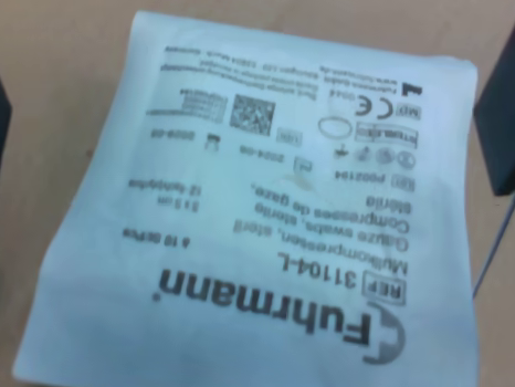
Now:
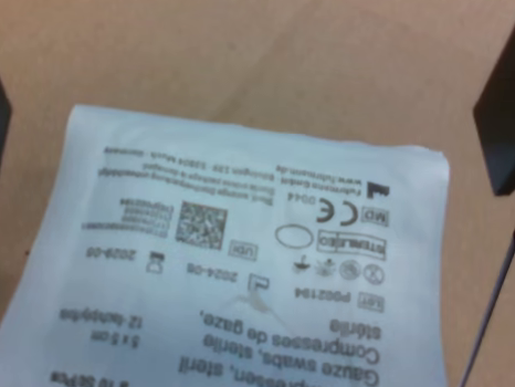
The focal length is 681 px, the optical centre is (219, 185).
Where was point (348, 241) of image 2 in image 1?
[384, 132]
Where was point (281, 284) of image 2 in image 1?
[322, 167]
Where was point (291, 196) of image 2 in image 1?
[332, 92]
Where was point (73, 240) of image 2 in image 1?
[139, 124]
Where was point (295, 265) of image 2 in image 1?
[335, 152]
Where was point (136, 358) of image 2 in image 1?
[196, 220]
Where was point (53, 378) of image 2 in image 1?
[125, 234]
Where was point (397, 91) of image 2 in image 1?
[430, 18]
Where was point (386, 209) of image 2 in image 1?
[418, 106]
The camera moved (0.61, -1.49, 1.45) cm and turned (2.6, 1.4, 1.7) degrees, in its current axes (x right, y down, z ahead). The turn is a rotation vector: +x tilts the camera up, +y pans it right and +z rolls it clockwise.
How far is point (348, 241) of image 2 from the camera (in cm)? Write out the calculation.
In image 1: (384, 132)
Lens distortion: small
Without the rotation = (384, 132) rotated by (-2.6, -1.4, -1.7) degrees = (365, 159)
Shift in y = 159 - 241 = -82 px
Pixels from centre = 159 - 185 = -26 px
Depth = (focal length · move down - pixels from centre · move ahead) / shift = (681 · (-1.49) - (-26) · 1.45) / (-82) = (-1014.69 - (-37.7)) / (-82) = -976.99 / (-82) = 11.9 cm
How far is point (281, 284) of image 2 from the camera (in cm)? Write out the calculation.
In image 1: (322, 167)
Lens distortion: small
Without the rotation = (322, 167) rotated by (-2.6, -1.4, -1.7) degrees = (305, 195)
Shift in y = 195 - 284 = -89 px
Pixels from centre = 195 - 185 = 10 px
Depth = (focal length · move down - pixels from centre · move ahead) / shift = (681 · (-1.49) - 10 · 1.45) / (-89) = (-1014.69 - 14.5) / (-89) = -1029.19 / (-89) = 11.6 cm
